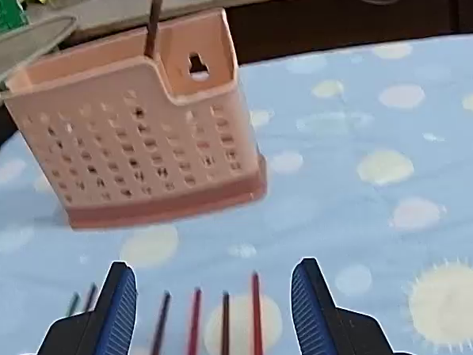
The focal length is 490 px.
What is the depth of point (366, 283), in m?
0.306
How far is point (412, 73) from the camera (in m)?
0.499
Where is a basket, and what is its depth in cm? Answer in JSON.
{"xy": [132, 139], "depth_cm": 37.3}
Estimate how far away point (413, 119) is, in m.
0.431
